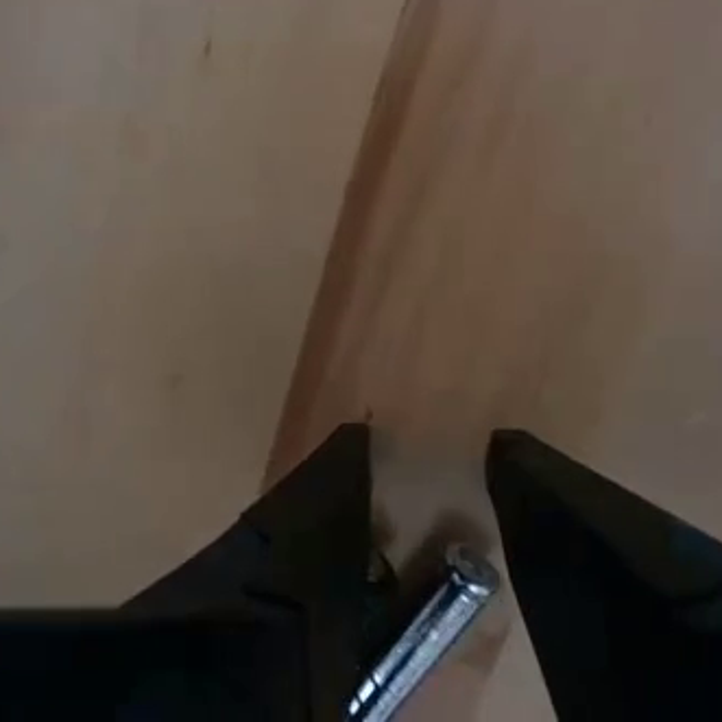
Distance from the fingertips to the thin silvery battery located at (419, 631): 27 millimetres.
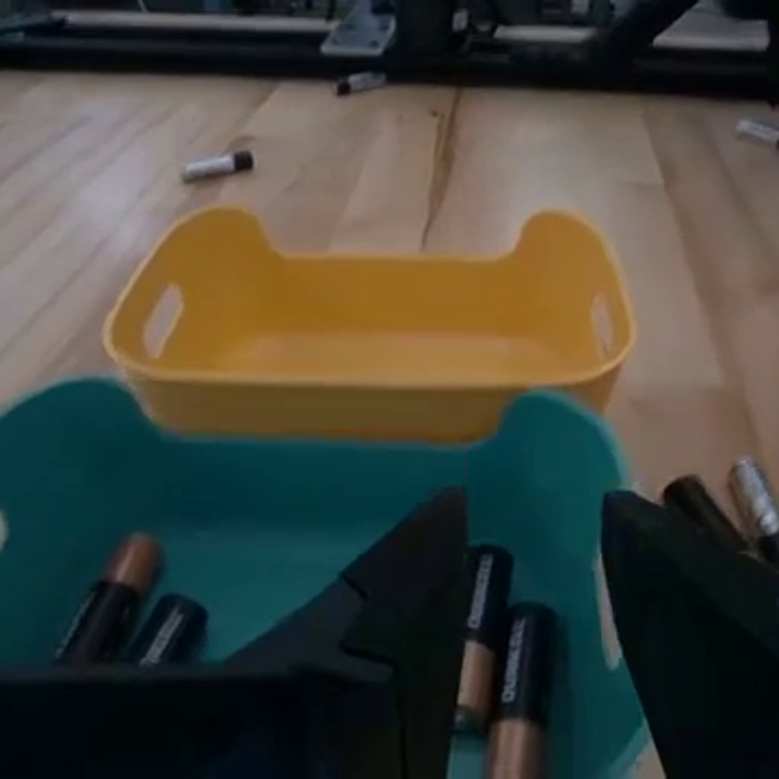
Distance from the fingertips to the battery located at (109, 600): 133 millimetres.
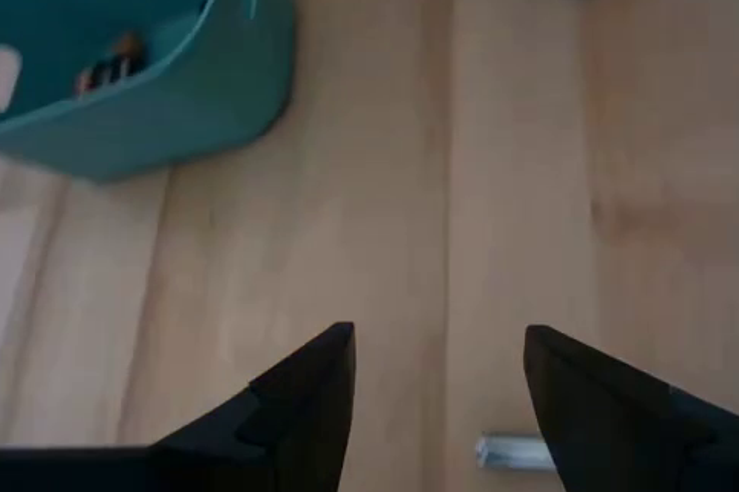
Distance from the fingertips to the silvery battery located at (514, 453): 57 millimetres.
